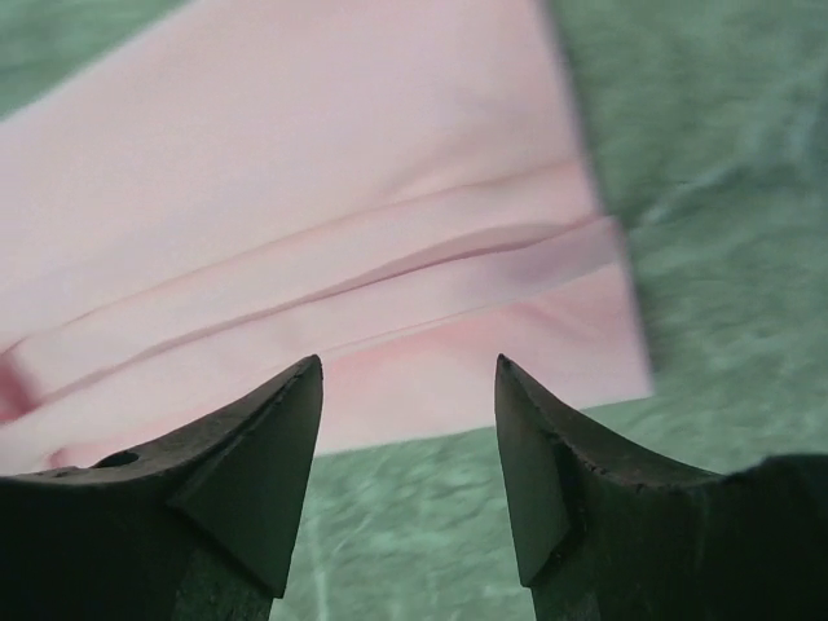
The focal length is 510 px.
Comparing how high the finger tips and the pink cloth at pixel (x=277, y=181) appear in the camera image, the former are lower.
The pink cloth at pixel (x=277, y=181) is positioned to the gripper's left.
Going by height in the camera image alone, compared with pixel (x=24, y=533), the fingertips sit higher.
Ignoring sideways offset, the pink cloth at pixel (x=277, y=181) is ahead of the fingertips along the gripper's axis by 11.8 centimetres.
